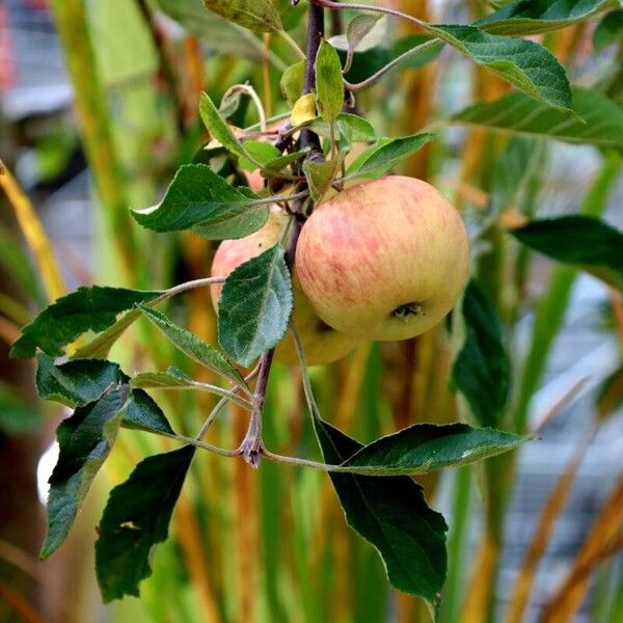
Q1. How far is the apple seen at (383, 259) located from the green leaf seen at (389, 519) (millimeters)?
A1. Measured point to point, the apple seen at (383, 259) and the green leaf seen at (389, 519) are 107 millimeters apart.

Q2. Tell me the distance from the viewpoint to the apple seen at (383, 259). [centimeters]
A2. Seen from the camera, the apple seen at (383, 259) lies at a depth of 52.7 centimeters.

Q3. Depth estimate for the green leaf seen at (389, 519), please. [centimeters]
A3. The estimated depth of the green leaf seen at (389, 519) from the camera is 55.2 centimeters.

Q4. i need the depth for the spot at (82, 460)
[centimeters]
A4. The distance from the camera to the spot at (82, 460) is 50.2 centimeters.

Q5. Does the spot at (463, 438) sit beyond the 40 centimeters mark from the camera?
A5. yes

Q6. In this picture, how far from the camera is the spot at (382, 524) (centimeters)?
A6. The depth of the spot at (382, 524) is 55.2 centimeters.

